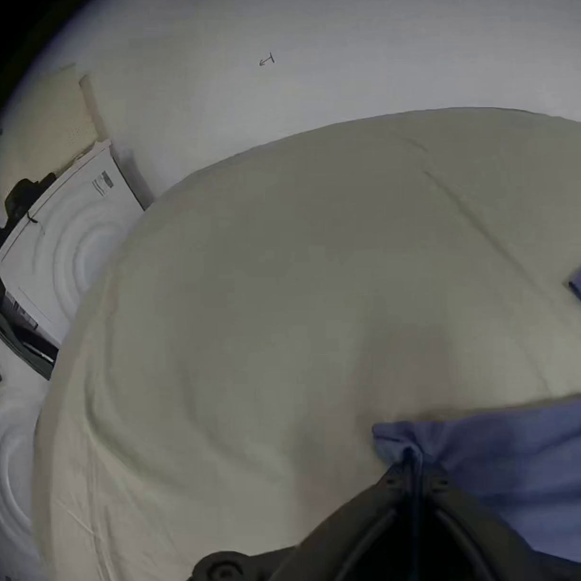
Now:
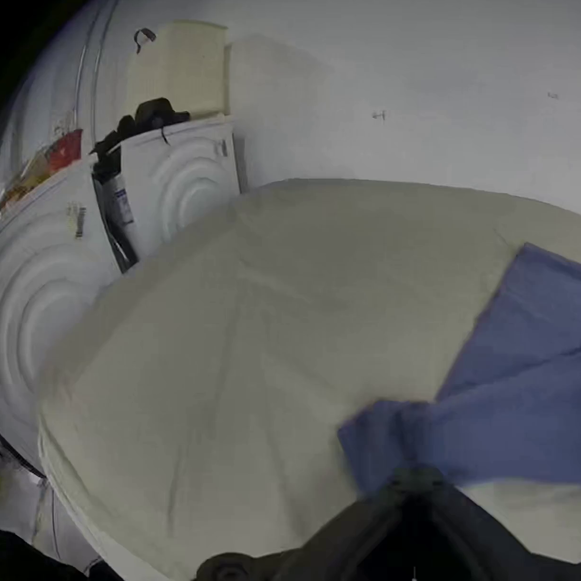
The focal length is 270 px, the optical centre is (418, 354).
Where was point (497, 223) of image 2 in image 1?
[444, 160]
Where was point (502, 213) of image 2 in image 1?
[454, 139]
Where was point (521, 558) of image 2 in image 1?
on the gripper
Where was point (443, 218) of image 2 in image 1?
[341, 180]
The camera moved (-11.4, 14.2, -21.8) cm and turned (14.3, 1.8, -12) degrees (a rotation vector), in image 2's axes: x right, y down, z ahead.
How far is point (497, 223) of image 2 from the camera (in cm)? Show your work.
Same point in image 1: (444, 160)
Lens distortion: too large to triangulate
Depth ≈ 53.8 cm
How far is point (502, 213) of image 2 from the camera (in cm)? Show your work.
Same point in image 1: (454, 139)
Lens distortion: too large to triangulate
Depth ≈ 61.8 cm
